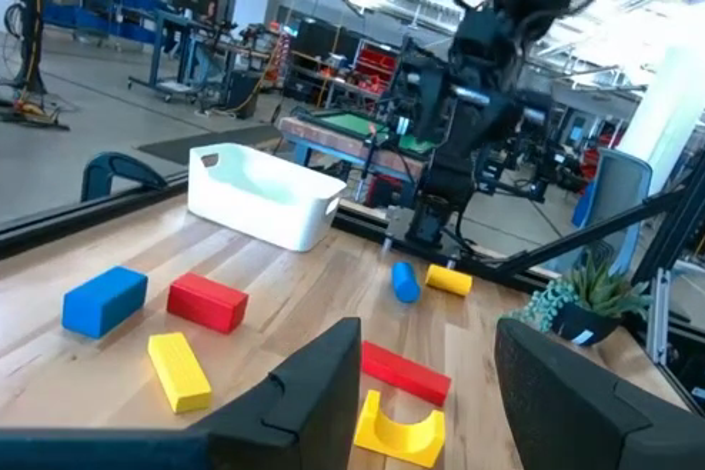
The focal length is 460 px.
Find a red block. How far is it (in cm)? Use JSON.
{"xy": [206, 302], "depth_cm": 40.0}
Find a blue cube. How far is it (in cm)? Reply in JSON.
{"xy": [100, 305], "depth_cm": 34.4}
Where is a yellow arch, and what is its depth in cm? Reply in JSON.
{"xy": [411, 443], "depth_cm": 34.2}
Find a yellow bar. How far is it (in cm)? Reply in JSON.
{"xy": [186, 386], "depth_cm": 31.8}
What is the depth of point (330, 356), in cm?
8.3
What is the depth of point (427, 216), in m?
0.753
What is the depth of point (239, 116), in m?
4.543
